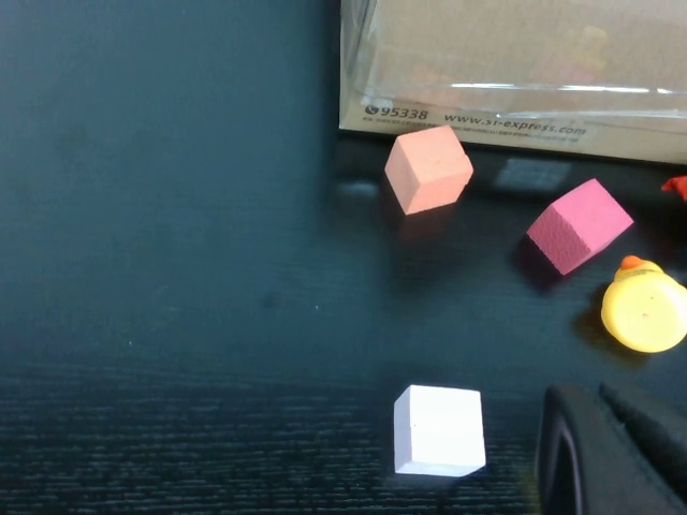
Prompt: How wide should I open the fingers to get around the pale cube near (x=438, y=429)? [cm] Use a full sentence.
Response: The physical width of the pale cube near (x=438, y=429) comes out to 4.5 centimeters.

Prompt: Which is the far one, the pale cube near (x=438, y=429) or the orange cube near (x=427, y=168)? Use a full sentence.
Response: Seen from the camera, of the pale cube near (x=438, y=429) and the orange cube near (x=427, y=168) the further one is the orange cube.

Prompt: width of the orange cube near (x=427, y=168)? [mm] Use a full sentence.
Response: To fit around the orange cube near (x=427, y=168), the fingers should spread 52 millimeters.

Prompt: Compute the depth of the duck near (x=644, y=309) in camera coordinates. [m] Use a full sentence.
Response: The distance from the camera to the duck near (x=644, y=309) is 0.359 meters.

